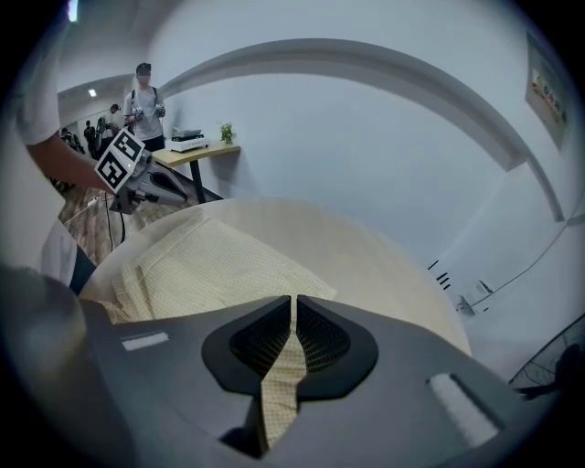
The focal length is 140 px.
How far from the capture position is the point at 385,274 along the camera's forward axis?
0.977 ft

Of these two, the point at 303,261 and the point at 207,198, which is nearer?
the point at 303,261

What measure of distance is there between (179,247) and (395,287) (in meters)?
0.50

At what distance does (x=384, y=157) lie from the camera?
59.2cm

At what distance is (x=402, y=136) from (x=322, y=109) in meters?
0.44

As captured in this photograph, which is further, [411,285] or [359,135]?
[359,135]

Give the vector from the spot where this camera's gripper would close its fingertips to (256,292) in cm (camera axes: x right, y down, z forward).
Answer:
(-5.7, 5.3, 11.1)

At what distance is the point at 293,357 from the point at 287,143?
3.199ft

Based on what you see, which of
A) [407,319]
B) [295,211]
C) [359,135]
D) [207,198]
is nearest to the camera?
[407,319]

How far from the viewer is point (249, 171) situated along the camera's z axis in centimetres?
105.9

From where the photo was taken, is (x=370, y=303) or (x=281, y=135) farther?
(x=281, y=135)

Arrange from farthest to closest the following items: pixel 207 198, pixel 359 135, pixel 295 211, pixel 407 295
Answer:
pixel 207 198 > pixel 359 135 > pixel 295 211 > pixel 407 295

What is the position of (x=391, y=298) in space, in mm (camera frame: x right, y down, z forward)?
(215, 152, 249)

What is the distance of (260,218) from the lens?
14.51 inches

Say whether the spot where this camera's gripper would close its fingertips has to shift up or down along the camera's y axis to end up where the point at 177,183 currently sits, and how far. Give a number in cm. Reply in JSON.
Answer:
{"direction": "up", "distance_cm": 16.4}

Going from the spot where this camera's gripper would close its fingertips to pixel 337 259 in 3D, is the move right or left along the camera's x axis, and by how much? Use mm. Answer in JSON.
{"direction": "right", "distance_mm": 108}

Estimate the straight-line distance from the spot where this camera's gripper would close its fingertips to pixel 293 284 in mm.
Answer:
144

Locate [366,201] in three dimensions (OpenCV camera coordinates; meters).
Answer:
(0.434, -0.168, 0.760)

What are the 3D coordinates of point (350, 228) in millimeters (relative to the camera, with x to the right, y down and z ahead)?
(177, -2, 415)

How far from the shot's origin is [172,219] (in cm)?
30.0

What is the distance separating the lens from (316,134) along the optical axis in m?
0.69

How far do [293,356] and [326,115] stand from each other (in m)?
0.93

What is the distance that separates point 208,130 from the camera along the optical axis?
1.02 meters

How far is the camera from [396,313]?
22.2 cm

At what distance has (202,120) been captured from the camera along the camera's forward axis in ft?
3.24

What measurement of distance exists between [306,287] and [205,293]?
0.18 m

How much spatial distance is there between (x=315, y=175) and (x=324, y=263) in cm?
68.3
